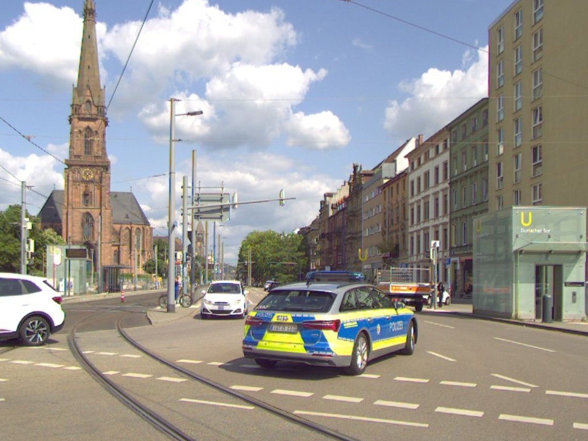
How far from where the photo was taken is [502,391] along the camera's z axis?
25.4ft

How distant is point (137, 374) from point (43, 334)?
17.1 feet

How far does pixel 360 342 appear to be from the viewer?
31.3 ft

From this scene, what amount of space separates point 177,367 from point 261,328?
1.83 m

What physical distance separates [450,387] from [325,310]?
1.97 m

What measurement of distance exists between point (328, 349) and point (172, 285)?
75.3 ft

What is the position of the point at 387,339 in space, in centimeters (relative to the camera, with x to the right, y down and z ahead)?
(167, 209, 1072)

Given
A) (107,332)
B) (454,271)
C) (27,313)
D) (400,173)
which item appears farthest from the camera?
(400,173)

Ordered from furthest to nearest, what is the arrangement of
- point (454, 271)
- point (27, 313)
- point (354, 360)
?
point (454, 271) > point (27, 313) > point (354, 360)

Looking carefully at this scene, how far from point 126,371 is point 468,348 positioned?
711cm

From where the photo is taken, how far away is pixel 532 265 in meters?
23.9

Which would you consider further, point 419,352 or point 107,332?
point 107,332

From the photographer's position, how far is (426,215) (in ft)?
223

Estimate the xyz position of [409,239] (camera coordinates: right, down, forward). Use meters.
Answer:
(13.96, 2.37, 74.35)

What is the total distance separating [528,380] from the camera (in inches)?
341

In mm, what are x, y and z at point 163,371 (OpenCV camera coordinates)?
(-2095, 2310, 8897)

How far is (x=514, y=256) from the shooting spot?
77.7ft

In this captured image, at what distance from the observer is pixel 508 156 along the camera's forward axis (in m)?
49.6

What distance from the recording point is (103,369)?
29.2ft

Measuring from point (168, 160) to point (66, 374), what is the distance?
692 inches

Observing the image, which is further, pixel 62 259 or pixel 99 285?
pixel 99 285

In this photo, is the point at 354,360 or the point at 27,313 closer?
the point at 354,360

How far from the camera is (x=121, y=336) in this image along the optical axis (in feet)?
46.1
